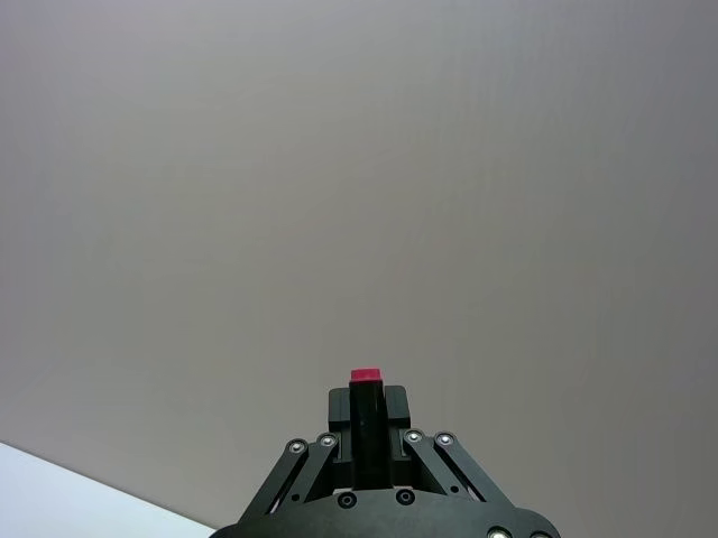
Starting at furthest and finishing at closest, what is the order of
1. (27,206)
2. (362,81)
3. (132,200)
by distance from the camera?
1. (27,206)
2. (132,200)
3. (362,81)

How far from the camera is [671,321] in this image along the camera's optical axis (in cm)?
29.4

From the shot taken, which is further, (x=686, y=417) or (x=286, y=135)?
(x=286, y=135)

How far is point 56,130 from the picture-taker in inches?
18.23

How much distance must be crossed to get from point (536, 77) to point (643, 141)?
0.084 metres

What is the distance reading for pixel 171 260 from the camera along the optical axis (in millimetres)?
432

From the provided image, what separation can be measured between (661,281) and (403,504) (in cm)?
27.3

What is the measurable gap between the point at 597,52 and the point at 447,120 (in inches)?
4.25

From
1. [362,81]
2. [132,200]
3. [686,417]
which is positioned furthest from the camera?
[132,200]

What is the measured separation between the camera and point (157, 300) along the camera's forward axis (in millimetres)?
442

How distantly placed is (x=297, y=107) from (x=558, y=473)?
358 mm

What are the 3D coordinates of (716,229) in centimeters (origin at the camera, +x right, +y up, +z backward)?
(23.1, 2.6, -28.1)

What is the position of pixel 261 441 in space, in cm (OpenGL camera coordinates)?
(-8.9, -16.3, -41.8)

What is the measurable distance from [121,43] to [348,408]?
1.464ft

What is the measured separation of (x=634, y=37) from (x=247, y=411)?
0.428 meters

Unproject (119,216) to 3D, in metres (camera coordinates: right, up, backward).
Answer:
(-0.241, 0.054, -0.447)

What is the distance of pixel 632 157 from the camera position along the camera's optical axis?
0.295 m

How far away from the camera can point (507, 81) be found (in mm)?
320

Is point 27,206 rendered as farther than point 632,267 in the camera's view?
Yes

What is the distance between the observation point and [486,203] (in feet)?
1.088

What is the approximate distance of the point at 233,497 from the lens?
0.433 meters

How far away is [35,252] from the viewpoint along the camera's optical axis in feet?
1.603

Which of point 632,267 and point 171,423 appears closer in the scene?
point 632,267
